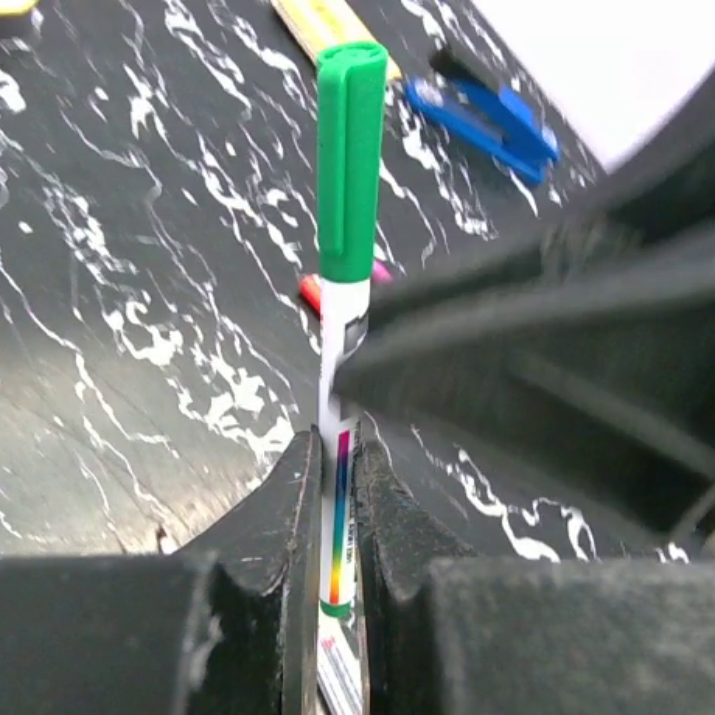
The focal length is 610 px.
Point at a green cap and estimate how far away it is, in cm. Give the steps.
Position in the image: (348, 69)
Endpoints: (349, 282), (353, 42)
Apparent size = √((353 - 349)² + (282 - 42)²) = 240 px
Actual size ≈ 4.1 cm
Distance from the camera = focal length × actual size / apparent size = 610 × 4.1 / 240 = 10.4 cm
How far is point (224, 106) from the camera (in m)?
0.448
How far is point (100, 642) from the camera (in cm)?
3.2
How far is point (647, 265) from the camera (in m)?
0.117
